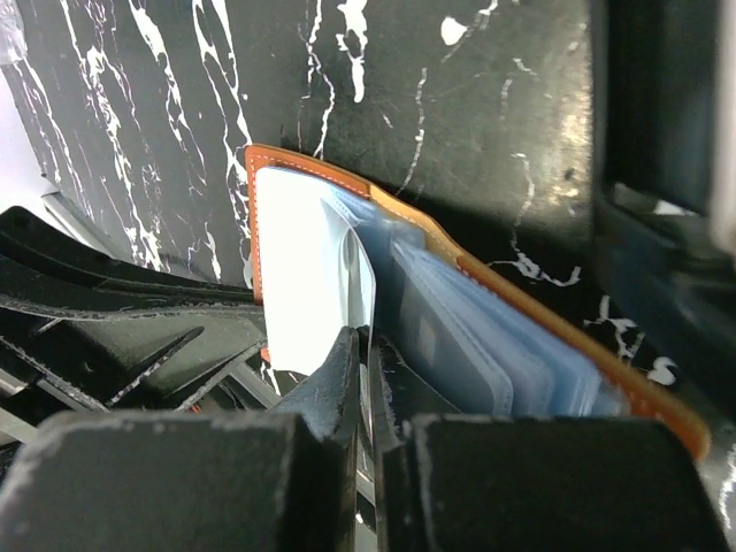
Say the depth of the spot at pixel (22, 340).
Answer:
6.4 inches
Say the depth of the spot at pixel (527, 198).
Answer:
4.1 inches
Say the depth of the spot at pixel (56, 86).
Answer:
12.4 inches
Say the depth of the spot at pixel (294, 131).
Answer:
6.0 inches
